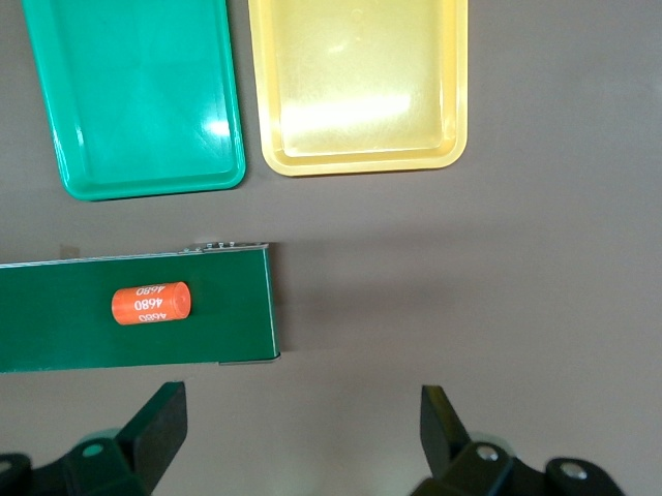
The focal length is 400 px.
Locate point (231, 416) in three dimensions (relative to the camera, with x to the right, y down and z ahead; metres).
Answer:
(-0.162, 0.265, 0.630)

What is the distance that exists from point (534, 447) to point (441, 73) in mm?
582

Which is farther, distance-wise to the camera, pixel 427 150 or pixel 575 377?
pixel 575 377

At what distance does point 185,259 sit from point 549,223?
496 millimetres

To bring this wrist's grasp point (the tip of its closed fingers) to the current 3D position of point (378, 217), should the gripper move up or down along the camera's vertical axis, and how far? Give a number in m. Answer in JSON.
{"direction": "up", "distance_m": 0.105}

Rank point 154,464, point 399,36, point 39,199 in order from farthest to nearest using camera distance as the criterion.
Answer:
point 39,199, point 399,36, point 154,464

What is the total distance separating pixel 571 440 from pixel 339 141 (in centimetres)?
58.4

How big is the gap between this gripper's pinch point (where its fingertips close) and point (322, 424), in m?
0.511

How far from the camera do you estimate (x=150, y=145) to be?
54.9 centimetres

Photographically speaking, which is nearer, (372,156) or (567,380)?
(372,156)

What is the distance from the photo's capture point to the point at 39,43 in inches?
20.13

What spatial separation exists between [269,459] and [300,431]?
7.3 centimetres

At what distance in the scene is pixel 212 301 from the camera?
1.707 ft

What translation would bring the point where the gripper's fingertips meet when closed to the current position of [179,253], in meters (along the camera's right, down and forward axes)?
(-0.186, -0.055, 0.346)

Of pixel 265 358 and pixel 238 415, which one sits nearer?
pixel 265 358

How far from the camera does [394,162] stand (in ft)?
1.736

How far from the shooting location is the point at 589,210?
1.811ft

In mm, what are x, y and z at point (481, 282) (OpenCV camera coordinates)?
(213, 48, 576)

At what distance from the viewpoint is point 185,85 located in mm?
532

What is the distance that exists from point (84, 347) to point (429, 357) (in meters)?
0.486

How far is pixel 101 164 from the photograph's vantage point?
556mm

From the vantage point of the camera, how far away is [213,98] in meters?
0.534

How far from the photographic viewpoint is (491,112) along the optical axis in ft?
1.738

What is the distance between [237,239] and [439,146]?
0.308m

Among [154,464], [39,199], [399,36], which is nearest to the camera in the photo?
[154,464]

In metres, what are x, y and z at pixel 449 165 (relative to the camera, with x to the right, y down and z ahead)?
(0.158, -0.114, 0.545)

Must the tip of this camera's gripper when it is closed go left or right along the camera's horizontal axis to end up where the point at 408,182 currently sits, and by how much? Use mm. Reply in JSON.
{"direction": "right", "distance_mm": 113}
